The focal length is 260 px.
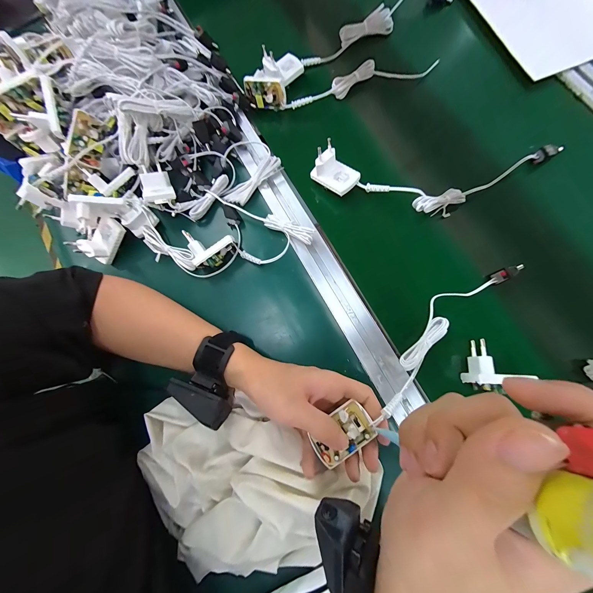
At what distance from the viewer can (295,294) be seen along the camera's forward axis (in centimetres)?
34.1

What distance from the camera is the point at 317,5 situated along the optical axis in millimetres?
704

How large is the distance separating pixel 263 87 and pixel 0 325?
406mm

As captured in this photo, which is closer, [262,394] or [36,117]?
[262,394]

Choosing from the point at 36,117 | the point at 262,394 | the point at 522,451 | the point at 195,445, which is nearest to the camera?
the point at 522,451

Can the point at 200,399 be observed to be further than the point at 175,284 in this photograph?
No

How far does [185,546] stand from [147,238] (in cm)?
35.7

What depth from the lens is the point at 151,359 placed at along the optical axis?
30.3 cm

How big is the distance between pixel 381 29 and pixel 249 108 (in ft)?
0.81

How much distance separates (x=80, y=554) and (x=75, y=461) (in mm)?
62

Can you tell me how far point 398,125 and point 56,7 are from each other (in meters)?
0.57

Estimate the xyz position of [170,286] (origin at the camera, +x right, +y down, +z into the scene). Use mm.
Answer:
(-177, -14, 362)

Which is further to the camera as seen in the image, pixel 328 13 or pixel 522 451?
pixel 328 13

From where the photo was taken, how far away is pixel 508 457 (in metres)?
0.08

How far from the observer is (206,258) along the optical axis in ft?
1.04

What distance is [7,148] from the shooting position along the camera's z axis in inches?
29.58

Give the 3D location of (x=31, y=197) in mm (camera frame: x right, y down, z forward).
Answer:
(-351, -131, 341)

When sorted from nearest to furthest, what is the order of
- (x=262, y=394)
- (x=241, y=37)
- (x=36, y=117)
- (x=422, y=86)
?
(x=262, y=394), (x=36, y=117), (x=422, y=86), (x=241, y=37)

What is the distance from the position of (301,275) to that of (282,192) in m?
0.13

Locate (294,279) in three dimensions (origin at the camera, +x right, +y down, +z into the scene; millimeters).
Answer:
(-3, -22, 340)

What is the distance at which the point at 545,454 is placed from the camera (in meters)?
0.08

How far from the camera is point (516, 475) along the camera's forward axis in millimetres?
83

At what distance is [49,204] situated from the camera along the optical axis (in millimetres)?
350
